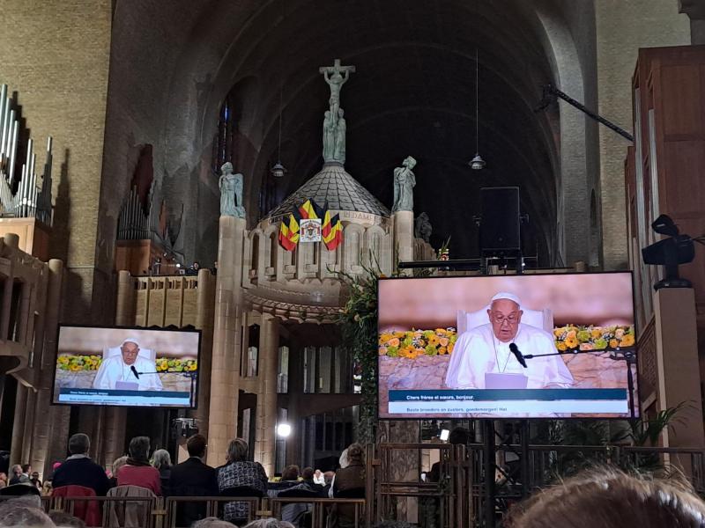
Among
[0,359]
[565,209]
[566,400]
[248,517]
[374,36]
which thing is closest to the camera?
[248,517]

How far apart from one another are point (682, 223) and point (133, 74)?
15413 mm

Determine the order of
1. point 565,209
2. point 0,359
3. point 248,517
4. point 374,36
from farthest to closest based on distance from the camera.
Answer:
point 374,36, point 565,209, point 0,359, point 248,517

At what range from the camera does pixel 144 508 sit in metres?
7.21

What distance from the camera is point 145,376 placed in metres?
17.2

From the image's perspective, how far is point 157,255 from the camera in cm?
2200

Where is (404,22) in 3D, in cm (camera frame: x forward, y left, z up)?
(3058, -170, 799)

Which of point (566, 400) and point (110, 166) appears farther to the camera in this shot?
point (110, 166)

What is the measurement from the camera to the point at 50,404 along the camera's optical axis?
57.0 feet

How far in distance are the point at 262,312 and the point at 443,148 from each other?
2080 centimetres

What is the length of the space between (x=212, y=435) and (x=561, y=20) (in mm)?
13589

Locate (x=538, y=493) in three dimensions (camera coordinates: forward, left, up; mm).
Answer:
(1169, -235, -290)

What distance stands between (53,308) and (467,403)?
12.9 metres

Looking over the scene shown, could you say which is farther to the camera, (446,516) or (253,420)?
(253,420)

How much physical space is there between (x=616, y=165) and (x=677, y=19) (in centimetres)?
306

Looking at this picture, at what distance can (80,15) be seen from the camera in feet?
69.9

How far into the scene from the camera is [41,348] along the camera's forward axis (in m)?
18.7

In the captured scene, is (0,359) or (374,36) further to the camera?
(374,36)

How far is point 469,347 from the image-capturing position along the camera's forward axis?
854 cm

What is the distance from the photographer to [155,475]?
7.92 m

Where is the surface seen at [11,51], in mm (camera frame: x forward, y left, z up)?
(21500, 7914, 4945)

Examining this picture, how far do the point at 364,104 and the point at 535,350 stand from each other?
92.0 feet

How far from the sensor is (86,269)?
65.5 ft
